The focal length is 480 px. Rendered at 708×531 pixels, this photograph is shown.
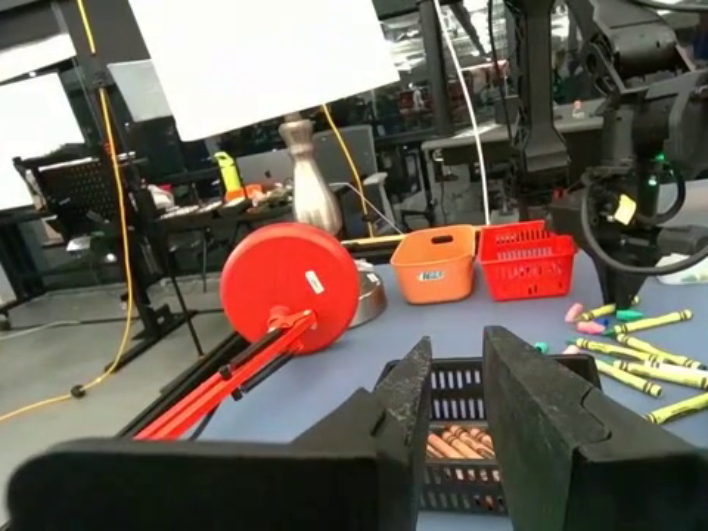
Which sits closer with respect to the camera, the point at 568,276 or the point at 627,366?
the point at 627,366

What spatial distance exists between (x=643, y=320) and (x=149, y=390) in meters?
2.321

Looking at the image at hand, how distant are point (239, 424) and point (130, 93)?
218.0cm

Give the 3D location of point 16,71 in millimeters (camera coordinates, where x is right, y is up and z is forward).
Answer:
(-2201, 1275, 3376)

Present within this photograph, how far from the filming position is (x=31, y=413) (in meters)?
2.384

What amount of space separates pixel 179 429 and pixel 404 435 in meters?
0.350

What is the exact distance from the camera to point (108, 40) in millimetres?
2375

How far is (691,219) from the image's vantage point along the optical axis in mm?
620

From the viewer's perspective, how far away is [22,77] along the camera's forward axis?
11.040ft

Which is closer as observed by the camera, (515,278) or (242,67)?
(242,67)

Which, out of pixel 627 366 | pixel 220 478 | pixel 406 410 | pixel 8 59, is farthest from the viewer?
pixel 8 59

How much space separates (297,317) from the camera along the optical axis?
48.3cm

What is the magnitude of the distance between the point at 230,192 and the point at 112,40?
0.911 meters

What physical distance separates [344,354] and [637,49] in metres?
0.412

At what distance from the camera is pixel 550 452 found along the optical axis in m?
0.061

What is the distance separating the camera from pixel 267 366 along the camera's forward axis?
43.9 cm

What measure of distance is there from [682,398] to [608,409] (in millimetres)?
350

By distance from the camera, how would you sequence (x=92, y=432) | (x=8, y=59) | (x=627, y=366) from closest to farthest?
1. (x=627, y=366)
2. (x=92, y=432)
3. (x=8, y=59)

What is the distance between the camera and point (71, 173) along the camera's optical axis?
2173 millimetres

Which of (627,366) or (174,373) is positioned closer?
(627,366)

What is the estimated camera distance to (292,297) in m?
0.513

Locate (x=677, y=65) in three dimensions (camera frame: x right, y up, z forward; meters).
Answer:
(0.295, 0.183, 0.405)

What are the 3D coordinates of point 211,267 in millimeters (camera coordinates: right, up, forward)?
(-1035, -17, 3641)
